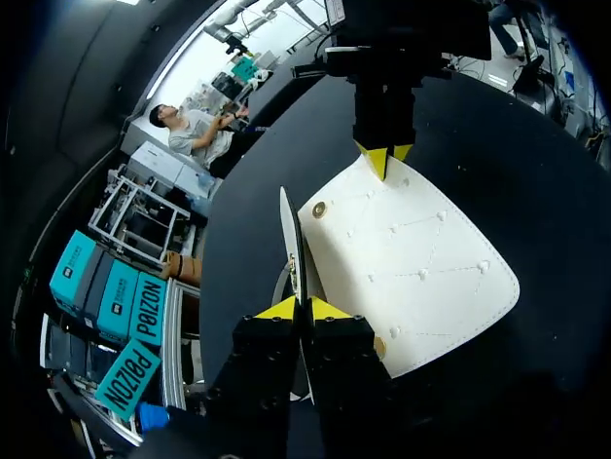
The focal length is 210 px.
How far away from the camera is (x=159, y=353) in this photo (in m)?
0.569

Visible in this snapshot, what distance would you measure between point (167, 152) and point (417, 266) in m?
4.990

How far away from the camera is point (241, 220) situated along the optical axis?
443 mm

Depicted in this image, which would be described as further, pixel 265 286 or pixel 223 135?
pixel 223 135

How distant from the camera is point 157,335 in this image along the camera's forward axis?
0.620 metres

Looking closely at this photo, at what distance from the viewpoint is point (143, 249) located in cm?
216.4

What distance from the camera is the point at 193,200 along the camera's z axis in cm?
330.5

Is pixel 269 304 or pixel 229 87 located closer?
pixel 269 304

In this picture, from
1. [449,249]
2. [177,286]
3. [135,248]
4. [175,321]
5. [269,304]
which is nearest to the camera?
[449,249]

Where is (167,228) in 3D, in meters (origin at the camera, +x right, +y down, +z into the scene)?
(-2.281, -0.007, 2.873)

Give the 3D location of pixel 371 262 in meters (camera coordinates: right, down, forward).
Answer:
(0.052, 0.026, 0.156)

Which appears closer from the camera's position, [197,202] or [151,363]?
[151,363]

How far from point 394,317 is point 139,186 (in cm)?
386.3

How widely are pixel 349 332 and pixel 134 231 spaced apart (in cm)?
335.8

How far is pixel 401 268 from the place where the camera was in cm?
13.6

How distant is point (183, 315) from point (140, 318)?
0.296 m

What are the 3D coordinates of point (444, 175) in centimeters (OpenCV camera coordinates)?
(14.3, -5.4, 17.2)

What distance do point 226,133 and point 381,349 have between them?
1.743m

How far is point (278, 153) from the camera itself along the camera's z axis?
0.468 meters

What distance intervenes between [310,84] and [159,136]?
4.345 meters

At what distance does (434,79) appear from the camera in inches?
8.66

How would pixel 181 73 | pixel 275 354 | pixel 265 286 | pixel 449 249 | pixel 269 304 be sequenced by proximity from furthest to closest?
pixel 181 73 → pixel 265 286 → pixel 269 304 → pixel 449 249 → pixel 275 354

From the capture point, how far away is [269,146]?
1.771ft
